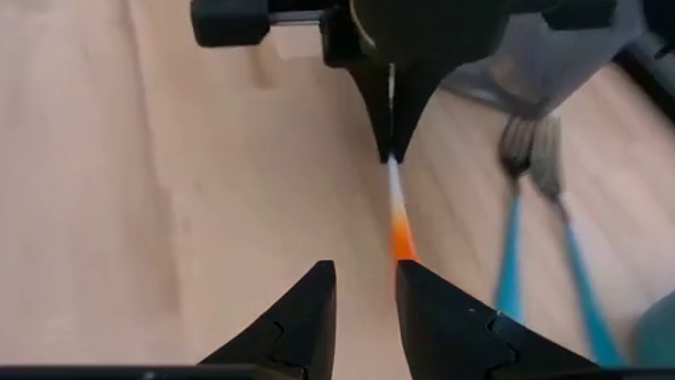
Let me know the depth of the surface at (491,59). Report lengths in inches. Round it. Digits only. 11
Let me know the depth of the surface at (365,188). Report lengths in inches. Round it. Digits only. 10
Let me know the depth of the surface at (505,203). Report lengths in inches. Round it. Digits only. 11
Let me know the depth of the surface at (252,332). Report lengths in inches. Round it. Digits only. 3
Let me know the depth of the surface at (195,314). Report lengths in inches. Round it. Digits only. 8
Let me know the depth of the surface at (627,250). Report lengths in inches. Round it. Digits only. 11
